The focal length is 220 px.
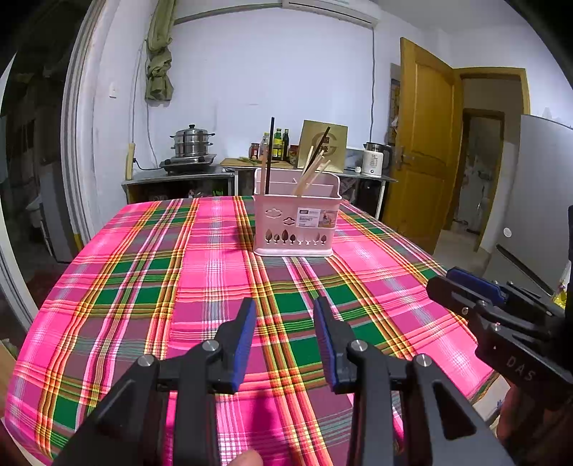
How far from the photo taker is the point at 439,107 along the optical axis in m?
1.216

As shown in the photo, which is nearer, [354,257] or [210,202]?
[354,257]

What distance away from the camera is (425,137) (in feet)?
4.369

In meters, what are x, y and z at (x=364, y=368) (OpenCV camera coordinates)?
(0.028, 0.042, 0.063)

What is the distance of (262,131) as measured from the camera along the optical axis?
152.9cm

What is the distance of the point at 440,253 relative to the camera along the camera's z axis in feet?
6.634

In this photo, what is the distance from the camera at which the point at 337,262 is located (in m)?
0.379

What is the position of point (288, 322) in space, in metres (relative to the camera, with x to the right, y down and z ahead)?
(0.006, 0.090, 0.252)

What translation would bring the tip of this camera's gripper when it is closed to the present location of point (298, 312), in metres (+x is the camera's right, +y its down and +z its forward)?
(0.019, 0.049, 0.138)

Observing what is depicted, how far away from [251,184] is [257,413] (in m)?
1.541

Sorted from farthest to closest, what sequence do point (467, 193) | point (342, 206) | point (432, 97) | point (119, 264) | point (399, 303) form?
point (467, 193), point (432, 97), point (342, 206), point (119, 264), point (399, 303)

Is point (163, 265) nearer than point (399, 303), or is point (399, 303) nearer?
point (399, 303)

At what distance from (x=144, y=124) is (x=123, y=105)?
32.3 centimetres

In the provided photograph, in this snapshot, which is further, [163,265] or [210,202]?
[210,202]

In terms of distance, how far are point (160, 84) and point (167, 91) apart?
9.0cm

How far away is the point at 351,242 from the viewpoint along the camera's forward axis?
45.7 centimetres

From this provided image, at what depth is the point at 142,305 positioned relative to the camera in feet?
0.800

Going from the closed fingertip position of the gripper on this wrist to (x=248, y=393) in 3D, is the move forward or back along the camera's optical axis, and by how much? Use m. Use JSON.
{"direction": "forward", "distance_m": 0.036}

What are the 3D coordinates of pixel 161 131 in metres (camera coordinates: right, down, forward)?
(-0.962, -0.907, 1.371)

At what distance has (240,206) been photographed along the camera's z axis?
62.0cm

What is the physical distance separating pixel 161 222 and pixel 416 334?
56.8 cm

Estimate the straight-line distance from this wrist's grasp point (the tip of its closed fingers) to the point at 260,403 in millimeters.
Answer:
109

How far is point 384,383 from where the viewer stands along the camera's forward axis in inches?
2.17

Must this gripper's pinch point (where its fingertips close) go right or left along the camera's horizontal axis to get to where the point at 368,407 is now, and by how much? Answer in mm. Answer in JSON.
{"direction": "right", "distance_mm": 24}

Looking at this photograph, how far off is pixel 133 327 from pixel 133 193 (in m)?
1.322

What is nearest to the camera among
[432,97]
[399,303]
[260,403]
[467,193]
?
[260,403]

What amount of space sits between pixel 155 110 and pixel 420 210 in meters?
2.355
